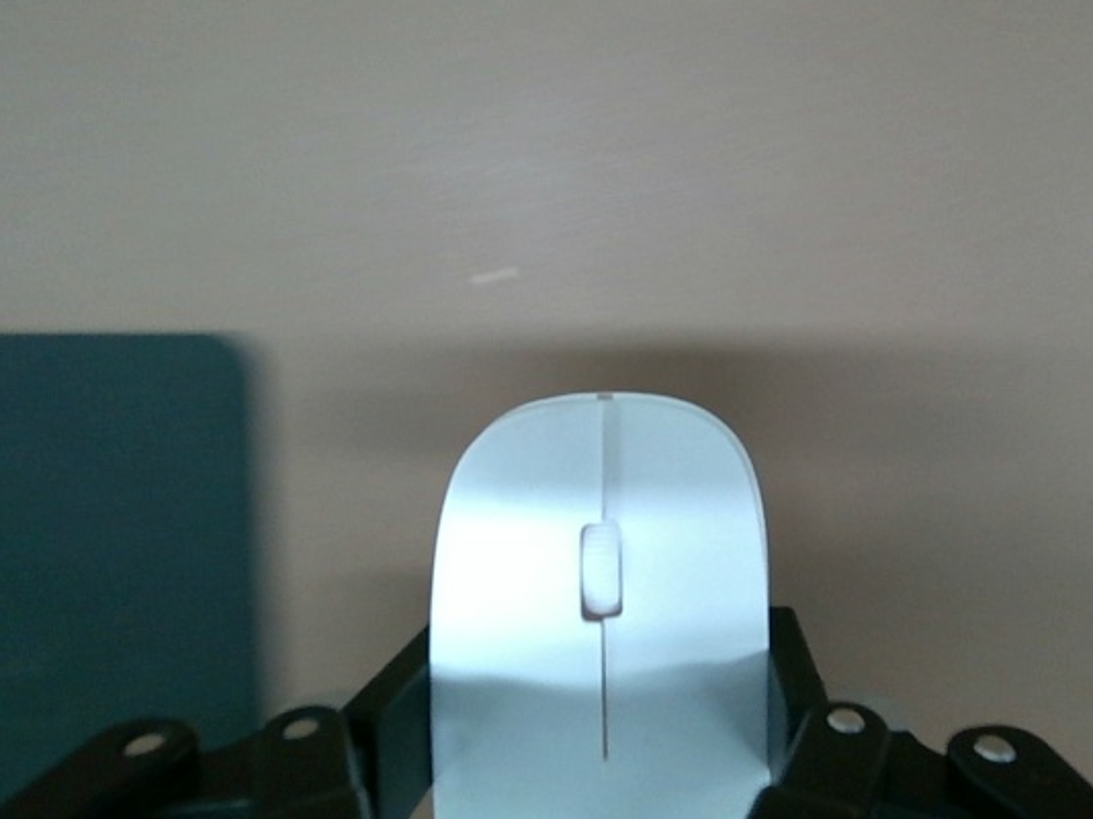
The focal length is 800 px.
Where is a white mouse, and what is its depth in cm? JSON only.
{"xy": [602, 562], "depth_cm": 13.5}
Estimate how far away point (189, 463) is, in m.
0.21
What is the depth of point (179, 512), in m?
0.21
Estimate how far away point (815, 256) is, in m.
0.21
